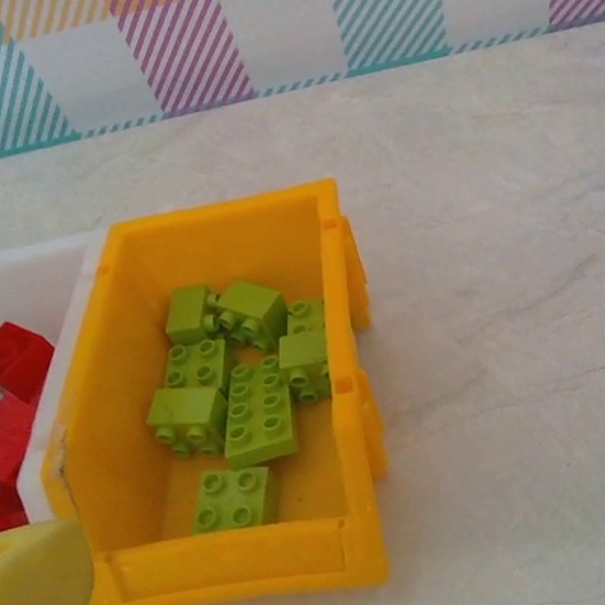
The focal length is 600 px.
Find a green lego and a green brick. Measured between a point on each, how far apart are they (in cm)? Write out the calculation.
Green lego: at (239, 498), depth ≈ 26.0 cm
Green brick: at (259, 436), depth ≈ 26.7 cm
Gap in the image plane ≈ 2.7 cm
Depth gap = 26.7 − 26.0 = 0.7 cm
Distance = √(gap in the image plane² + depth gap²) = √(2.7² + 0.7²) = 2.8 cm
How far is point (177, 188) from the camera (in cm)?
45.0
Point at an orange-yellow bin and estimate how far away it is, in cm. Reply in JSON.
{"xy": [286, 241], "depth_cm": 30.7}
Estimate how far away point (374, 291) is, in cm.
34.9
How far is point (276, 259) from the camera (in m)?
0.32
